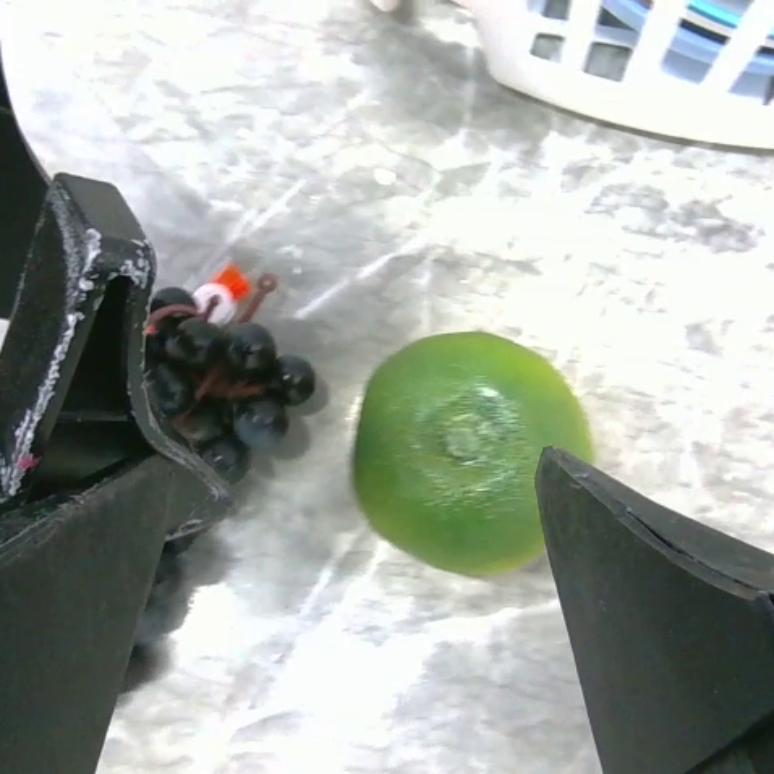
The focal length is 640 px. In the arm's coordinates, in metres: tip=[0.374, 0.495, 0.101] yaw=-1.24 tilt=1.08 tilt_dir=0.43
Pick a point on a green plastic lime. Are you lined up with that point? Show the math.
Green plastic lime: at (462, 412)
Going straight down, the gripper lands at: (379, 472)
Gap right in the image ≈ 0.024 m
Gap up in the image ≈ 0.016 m
Image right, in the arm's axes = (cos(yaw), sin(yaw)) = (cos(-1.24), sin(-1.24)) = (0.325, -0.946)
Image up, in the arm's axes = (-sin(yaw), cos(yaw)) = (0.946, 0.325)
Move = gap right × image right + gap up × image up = 0.024 × (0.325, -0.946) + 0.016 × (0.946, 0.325) = (0.023, -0.018) m
Goal = tip + move = (0.374, 0.495) + (0.023, -0.018) = (0.397, 0.477) m
Distance to move = √(0.023² + (-0.018)²) = 0.029 m
Lined up (within 0.02 m)? 0.029 ≥ 0.02, so no
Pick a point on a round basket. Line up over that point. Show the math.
Round basket: at (627, 63)
Going straight down, the gripper lands at: (379, 472)
Gap right in the image ≈ 0.077 m
Gap up in the image ≈ 0.124 m
Image right, in the arm's axes = (cos(yaw), sin(yaw)) = (cos(-1.24), sin(-1.24)) = (0.325, -0.946)
Image up, in the arm's axes = (-sin(yaw), cos(yaw)) = (0.946, 0.325)
Move = gap right × image right + gap up × image up = 0.077 × (0.325, -0.946) + 0.124 × (0.946, 0.325) = (0.142, -0.033) m
Goal = tip + move = (0.374, 0.495) + (0.142, -0.033) = (0.516, 0.462) m
Distance to move = √(0.142² + (-0.033)²) = 0.146 m
Lined up before the move (within 0.02 m)? 0.146 ≥ 0.02, so no
